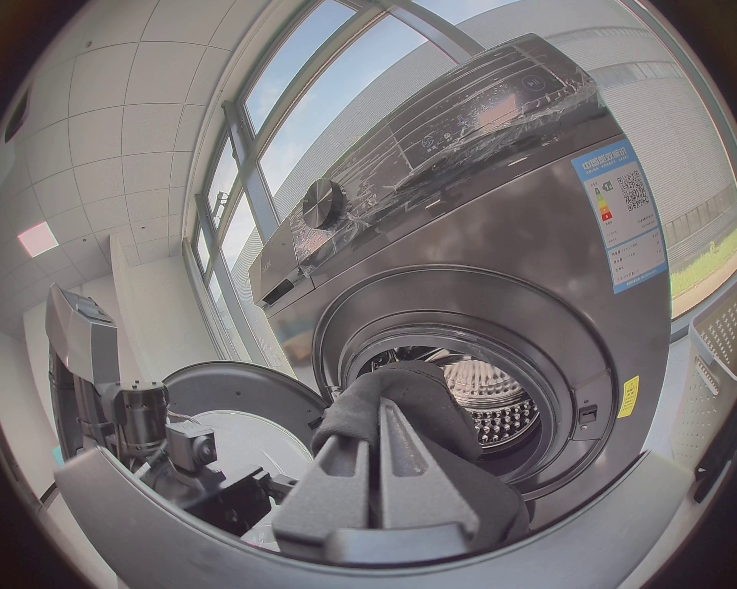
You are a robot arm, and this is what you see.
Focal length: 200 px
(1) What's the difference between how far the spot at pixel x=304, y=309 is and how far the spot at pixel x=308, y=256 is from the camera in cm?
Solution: Close to 5.7 centimeters.
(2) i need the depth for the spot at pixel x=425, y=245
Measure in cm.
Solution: The spot at pixel x=425, y=245 sits about 17.7 centimeters away.
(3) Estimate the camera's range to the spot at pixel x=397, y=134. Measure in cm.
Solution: It's 15.7 centimeters away.
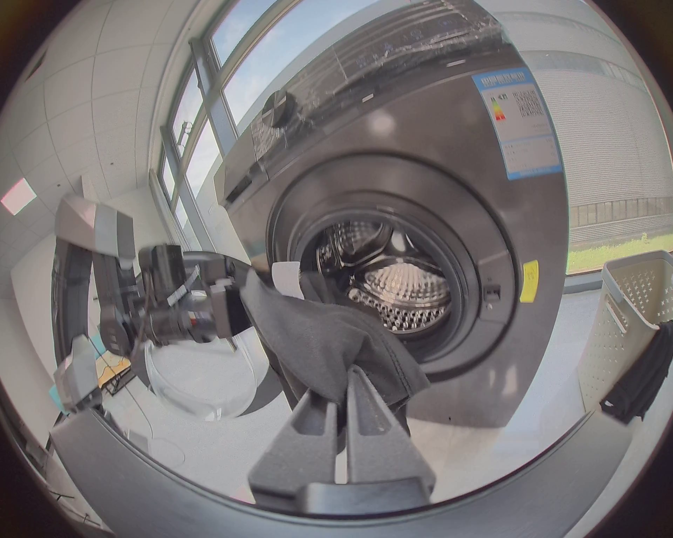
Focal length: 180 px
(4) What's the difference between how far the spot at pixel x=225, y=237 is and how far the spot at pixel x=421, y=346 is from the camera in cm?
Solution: Close to 162.0 centimeters.
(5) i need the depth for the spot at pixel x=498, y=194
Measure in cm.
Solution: The spot at pixel x=498, y=194 sits about 13.9 centimeters away.
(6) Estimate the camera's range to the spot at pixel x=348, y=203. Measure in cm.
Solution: It's 24.3 centimeters away.
